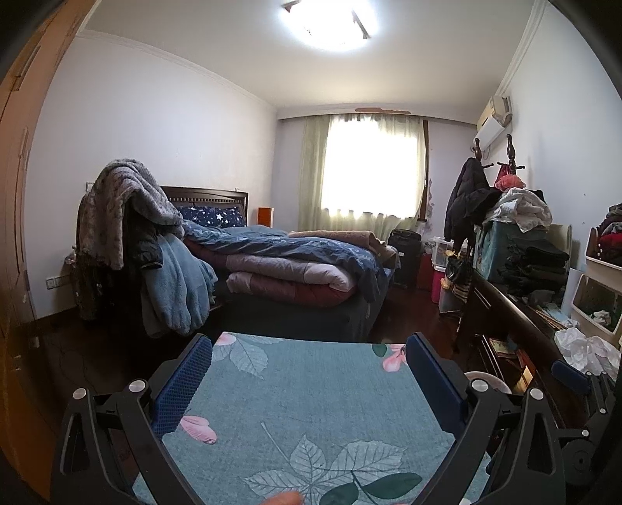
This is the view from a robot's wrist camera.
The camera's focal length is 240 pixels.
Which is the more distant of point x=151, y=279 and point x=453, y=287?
point x=453, y=287

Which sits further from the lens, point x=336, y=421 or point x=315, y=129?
point x=315, y=129

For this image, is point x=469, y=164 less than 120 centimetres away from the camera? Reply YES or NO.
NO.

